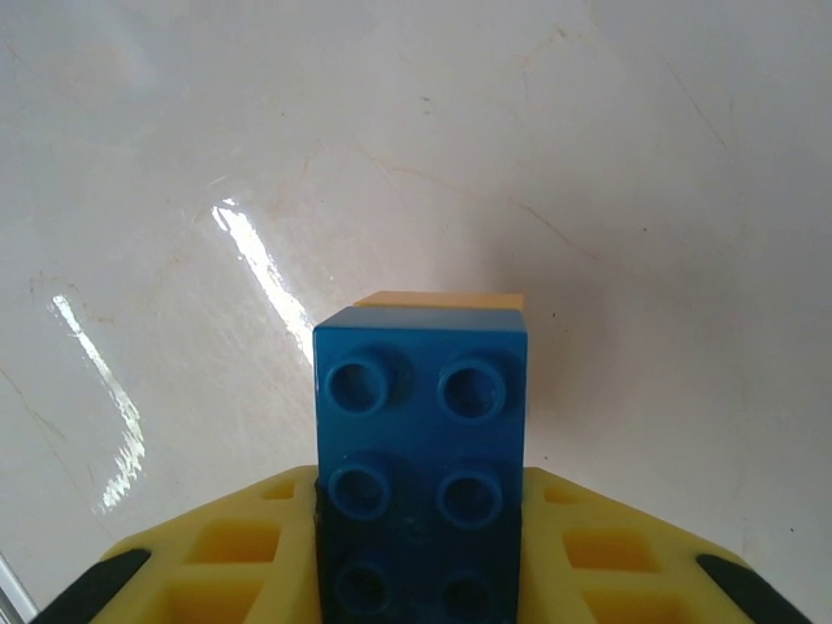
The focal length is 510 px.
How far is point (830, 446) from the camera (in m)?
0.134
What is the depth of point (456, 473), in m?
0.070
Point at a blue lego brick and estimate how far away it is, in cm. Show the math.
Position in the image: (420, 386)
Edge pixels: (319, 465), (521, 465)
Size in the image = 521 - 319 = 202 px
Physical size: about 2.9 cm
Distance from the camera = focal length * physical size / size in the image = 510 * 2.9 / 202 = 7.3 cm
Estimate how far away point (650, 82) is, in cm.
12.8
